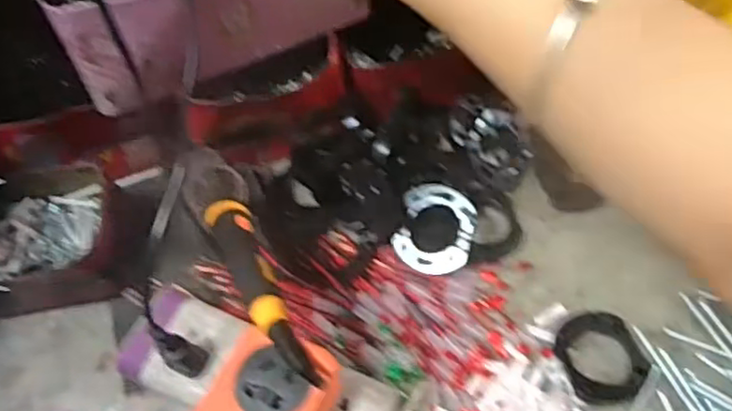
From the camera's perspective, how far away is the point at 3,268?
0.43 m

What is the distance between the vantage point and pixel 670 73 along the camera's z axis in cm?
21.6

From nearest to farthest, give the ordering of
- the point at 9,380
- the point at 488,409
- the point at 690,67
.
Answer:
the point at 690,67
the point at 488,409
the point at 9,380

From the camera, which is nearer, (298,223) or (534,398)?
(534,398)

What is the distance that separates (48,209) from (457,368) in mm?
314

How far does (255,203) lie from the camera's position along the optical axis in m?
0.49

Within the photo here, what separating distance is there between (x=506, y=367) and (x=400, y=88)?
0.732ft

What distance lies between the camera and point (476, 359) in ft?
1.35

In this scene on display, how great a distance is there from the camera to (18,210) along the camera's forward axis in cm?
46.6

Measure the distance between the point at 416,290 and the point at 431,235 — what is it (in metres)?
0.04

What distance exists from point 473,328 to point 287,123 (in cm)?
20.6

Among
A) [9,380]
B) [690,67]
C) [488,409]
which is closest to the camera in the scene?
[690,67]

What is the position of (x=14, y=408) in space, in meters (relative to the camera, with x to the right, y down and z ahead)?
(-0.230, 0.133, 0.421)

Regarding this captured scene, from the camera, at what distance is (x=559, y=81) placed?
235 millimetres

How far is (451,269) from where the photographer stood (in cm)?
43.4

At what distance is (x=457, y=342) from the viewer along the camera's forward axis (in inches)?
16.14

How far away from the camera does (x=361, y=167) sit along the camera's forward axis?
461 mm

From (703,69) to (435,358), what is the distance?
0.25m

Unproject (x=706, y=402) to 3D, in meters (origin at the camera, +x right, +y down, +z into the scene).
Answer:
(0.203, 0.118, 0.385)

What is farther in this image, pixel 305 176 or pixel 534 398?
pixel 305 176

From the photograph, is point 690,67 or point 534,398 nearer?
point 690,67

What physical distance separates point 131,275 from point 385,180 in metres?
0.19

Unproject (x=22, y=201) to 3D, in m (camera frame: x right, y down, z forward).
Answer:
(-0.250, -0.003, 0.470)
